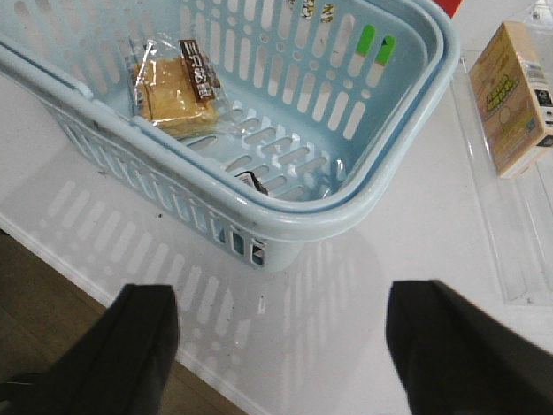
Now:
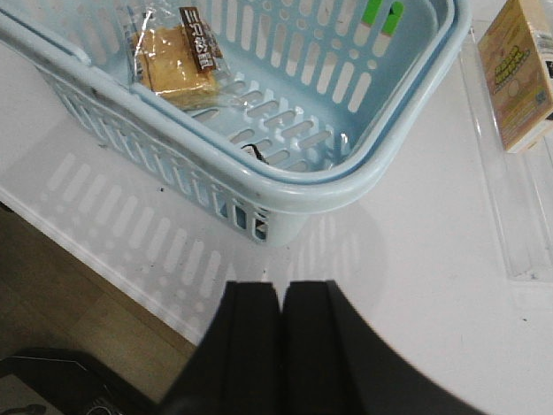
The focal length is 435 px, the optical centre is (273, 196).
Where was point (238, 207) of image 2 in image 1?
[235, 233]
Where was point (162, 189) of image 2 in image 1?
[160, 215]
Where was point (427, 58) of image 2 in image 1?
[418, 90]
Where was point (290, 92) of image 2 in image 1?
[287, 119]
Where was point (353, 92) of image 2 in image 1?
[348, 119]
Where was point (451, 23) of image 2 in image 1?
[441, 55]
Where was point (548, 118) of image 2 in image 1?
[538, 144]
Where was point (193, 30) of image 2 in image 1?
[192, 61]
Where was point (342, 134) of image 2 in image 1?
[338, 161]
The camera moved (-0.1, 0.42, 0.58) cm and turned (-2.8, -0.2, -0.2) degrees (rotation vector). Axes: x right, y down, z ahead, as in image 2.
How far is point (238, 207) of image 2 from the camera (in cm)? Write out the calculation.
In image 1: (235, 233)
Lens distortion: small
With the camera's turn undone = (235, 233) rotated by (2.8, 0.2, 0.2) degrees = (237, 212)
Disparity in y = 212 - 207 = 5 px, too small to triangulate
Depth ~ 34.0 cm
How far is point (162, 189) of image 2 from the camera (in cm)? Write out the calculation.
In image 1: (160, 215)
Lens distortion: small
With the camera's turn undone = (160, 215) rotated by (2.8, 0.2, 0.2) degrees = (162, 193)
Disparity in y = 193 - 189 = 4 px, too small to triangulate
Depth ~ 42.1 cm
